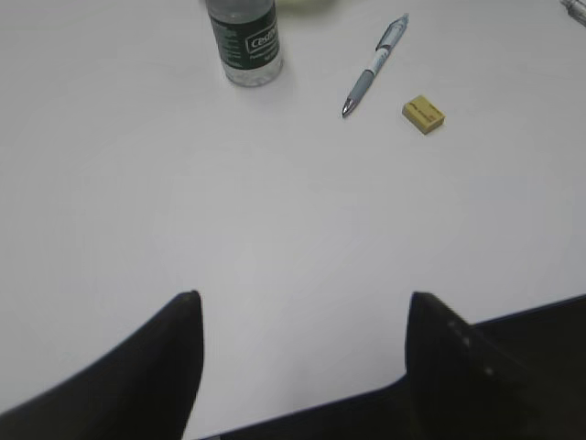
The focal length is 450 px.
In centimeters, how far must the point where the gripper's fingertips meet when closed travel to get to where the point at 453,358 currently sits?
4.3

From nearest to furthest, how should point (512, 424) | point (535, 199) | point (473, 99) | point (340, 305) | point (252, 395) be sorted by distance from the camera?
point (512, 424) → point (252, 395) → point (340, 305) → point (535, 199) → point (473, 99)

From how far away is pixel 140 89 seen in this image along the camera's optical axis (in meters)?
0.444

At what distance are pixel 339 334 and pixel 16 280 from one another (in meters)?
0.252

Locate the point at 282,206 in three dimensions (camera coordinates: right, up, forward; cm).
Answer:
(-0.9, -0.3, 37.5)

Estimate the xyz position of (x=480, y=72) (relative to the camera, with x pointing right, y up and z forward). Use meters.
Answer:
(0.178, 0.124, 0.433)

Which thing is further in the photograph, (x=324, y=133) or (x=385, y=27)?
(x=385, y=27)

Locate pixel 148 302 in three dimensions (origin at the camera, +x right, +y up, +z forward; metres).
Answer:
(-0.109, -0.074, 0.341)

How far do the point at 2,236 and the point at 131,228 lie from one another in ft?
0.350

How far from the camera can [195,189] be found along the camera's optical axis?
0.387 m

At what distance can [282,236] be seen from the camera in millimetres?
361

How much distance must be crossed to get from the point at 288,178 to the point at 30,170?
0.755 ft

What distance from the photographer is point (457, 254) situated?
13.68 inches

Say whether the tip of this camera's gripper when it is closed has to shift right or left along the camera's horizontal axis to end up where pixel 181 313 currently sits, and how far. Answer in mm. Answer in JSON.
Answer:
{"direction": "left", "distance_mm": 28}

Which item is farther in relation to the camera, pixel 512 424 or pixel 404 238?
pixel 404 238

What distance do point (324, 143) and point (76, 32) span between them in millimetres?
303

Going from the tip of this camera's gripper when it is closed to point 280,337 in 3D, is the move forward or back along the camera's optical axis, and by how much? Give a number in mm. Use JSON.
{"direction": "forward", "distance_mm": 204}

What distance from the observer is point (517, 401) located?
0.070m

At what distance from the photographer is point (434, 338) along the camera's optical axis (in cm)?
9.8

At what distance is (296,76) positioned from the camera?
443 mm

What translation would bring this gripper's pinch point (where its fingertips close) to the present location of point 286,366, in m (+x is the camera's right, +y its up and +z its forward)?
(-0.008, -0.078, 0.195)

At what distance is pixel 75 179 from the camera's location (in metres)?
0.398

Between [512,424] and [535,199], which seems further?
[535,199]

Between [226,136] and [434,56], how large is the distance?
0.719 ft

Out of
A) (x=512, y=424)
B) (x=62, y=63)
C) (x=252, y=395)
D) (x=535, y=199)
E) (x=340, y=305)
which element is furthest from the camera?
(x=62, y=63)

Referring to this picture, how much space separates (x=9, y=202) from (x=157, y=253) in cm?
14.4

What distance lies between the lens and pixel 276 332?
12.82 inches
